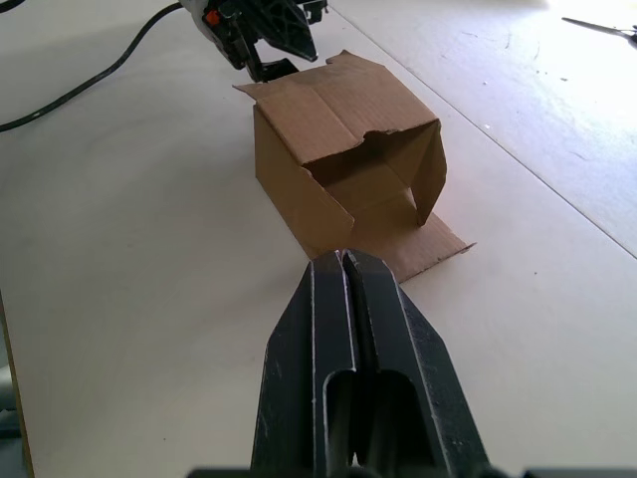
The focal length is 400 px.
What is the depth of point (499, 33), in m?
0.465
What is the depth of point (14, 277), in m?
0.245
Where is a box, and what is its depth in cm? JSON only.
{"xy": [370, 179], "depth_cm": 30.7}
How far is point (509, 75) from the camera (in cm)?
41.8
